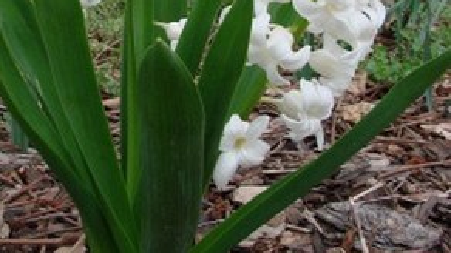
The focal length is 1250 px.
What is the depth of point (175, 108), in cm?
70.8
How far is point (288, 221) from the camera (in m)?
0.769
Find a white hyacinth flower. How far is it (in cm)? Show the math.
Pixel: (240, 148)
Edge pixels: (217, 187), (261, 116)
Apparent size = √((261 − 217)² + (187 − 116)²) = 84 px
Physical size ≈ 4.9 cm
Depth = focal length × physical size / apparent size = 1250 × 4.9 / 84 = 72.9 cm
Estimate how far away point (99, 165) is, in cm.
72.9
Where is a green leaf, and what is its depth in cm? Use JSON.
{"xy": [84, 96], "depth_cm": 72.8}
